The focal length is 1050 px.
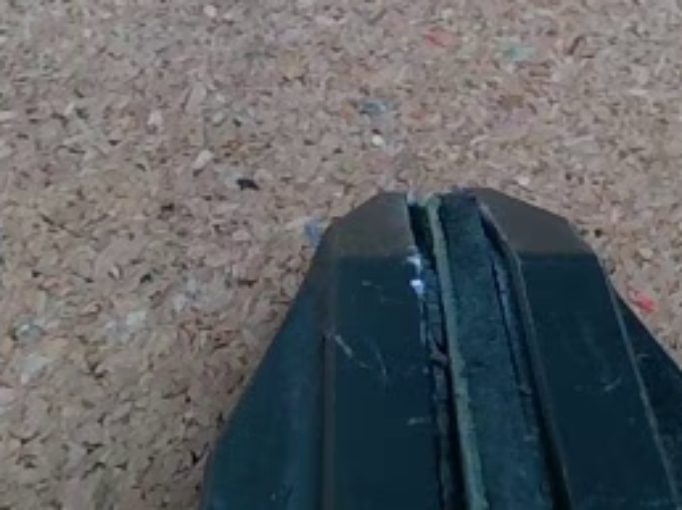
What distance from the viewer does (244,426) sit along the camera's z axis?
74 mm

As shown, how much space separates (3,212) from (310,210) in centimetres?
3.3

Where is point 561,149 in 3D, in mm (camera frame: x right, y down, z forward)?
(26, -12, 121)

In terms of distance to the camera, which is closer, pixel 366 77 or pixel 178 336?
pixel 178 336

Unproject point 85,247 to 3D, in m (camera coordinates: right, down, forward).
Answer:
(-0.027, -0.001, 0.110)

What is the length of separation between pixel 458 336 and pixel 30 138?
0.211 ft

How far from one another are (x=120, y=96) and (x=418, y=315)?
6.1cm

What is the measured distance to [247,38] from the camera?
0.427 ft

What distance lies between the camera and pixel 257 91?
125mm

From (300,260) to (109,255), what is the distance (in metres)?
0.020

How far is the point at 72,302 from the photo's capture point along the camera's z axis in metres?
0.106

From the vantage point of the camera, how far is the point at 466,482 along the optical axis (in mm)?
66

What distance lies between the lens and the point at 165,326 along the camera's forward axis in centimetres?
10.5

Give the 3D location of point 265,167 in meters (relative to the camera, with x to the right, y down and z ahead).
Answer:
(-0.008, -0.010, 0.118)

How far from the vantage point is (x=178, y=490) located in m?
0.095

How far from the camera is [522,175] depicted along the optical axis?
0.118 metres

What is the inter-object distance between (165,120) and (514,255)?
0.054 m

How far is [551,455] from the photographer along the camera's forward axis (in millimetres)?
66
